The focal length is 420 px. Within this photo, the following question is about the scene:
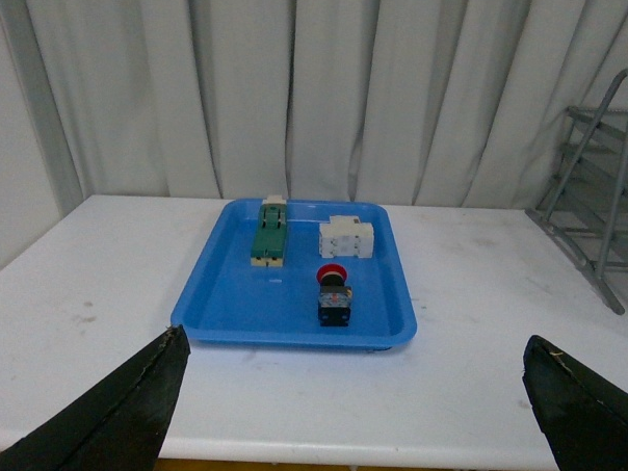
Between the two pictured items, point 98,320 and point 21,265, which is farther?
point 21,265

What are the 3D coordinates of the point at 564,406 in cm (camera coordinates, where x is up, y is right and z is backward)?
(-3.5, 5.2, -8.5)

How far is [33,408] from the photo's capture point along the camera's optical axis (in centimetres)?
37.6

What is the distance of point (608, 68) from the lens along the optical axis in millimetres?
605

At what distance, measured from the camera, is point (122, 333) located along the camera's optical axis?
46.2 cm

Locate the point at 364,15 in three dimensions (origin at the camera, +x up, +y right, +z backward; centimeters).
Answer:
(30.2, 6.9, -57.2)

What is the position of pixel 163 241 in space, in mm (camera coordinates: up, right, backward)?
(-10, -229, -630)

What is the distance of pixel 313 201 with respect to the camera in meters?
0.692

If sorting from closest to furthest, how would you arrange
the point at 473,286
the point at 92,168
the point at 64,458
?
the point at 64,458 < the point at 473,286 < the point at 92,168

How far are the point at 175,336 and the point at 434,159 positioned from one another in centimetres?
66.3

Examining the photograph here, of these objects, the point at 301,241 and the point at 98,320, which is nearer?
the point at 98,320

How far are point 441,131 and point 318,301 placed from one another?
1.190 ft

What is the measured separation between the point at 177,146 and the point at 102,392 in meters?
0.659

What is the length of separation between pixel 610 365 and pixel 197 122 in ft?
2.084

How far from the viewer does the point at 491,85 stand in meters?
0.634

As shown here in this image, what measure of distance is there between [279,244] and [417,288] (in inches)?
7.70

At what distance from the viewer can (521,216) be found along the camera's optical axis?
736 mm

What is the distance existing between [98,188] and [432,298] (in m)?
0.605

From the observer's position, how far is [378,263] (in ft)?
1.924

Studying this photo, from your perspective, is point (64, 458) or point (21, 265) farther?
point (21, 265)

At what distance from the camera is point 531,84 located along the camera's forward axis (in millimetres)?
612

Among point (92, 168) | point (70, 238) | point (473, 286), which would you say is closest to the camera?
point (473, 286)

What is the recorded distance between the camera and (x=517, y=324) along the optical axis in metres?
0.493
